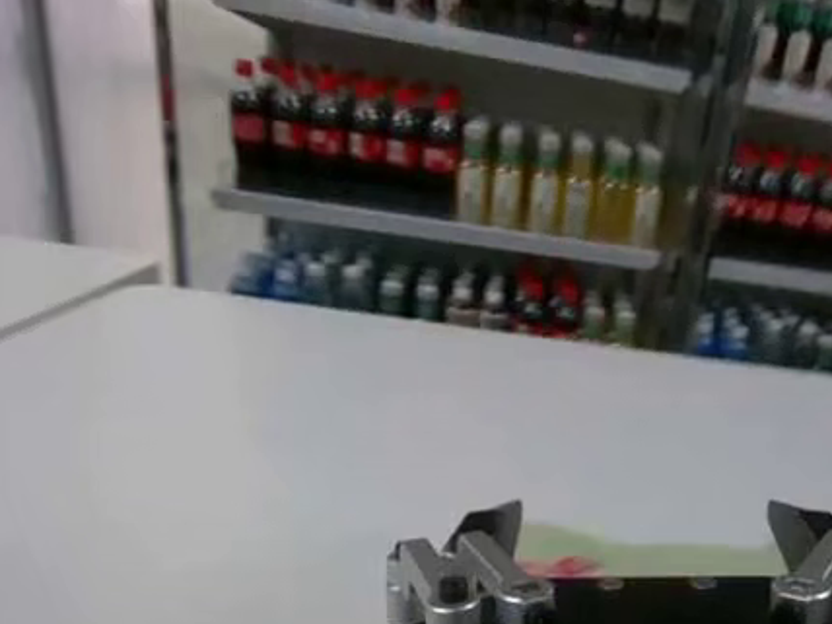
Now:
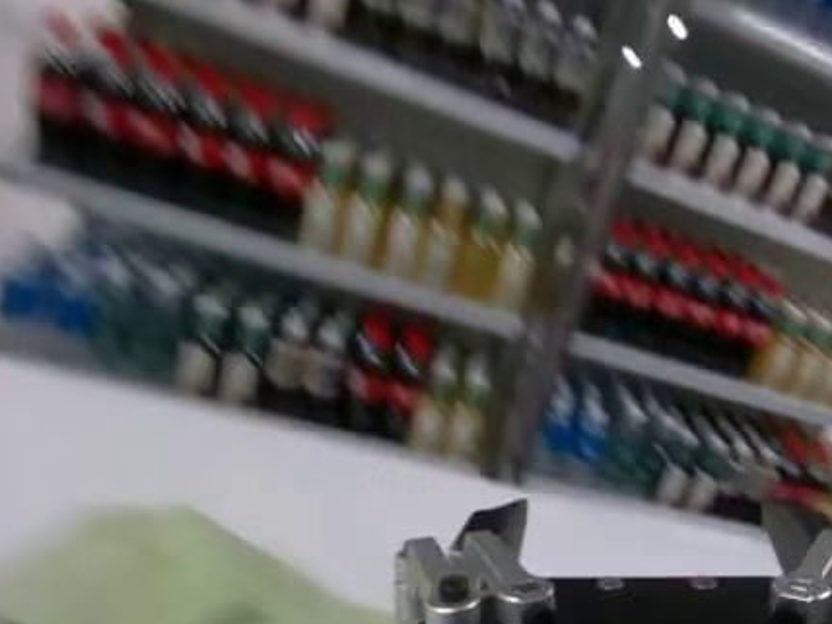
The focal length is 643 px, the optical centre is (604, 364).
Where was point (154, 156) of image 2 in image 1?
[327, 161]
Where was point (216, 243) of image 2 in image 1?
[389, 229]
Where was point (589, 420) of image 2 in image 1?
[731, 339]
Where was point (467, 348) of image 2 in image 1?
[612, 287]
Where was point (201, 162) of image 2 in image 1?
[365, 158]
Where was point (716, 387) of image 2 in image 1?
out of view
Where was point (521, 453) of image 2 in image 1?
hidden
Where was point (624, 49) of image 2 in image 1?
out of view
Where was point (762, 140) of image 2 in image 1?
out of view
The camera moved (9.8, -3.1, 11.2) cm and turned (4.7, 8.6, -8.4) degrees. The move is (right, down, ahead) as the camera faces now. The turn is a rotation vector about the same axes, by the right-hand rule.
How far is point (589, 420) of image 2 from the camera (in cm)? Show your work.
Same point in image 1: (731, 339)
Lens distortion: small
Without the rotation = (731, 339) rotated by (-4.7, -8.6, 8.4) degrees = (632, 403)
Shift in x = 632 - 589 = 43 px
Pixels from centre = 632 - 604 = 28 px
Depth = (focal length * move right - pixels from centre * move ahead) / shift = (643 * 9.8 - 28 * 11.2) / 43 = (6301.4 - 313.6) / 43 = 5987.8 / 43 = 139.3 cm
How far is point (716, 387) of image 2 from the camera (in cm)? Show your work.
Same point in image 1: out of view, so can't triangulate
Depth by eye ≈ 140.2 cm
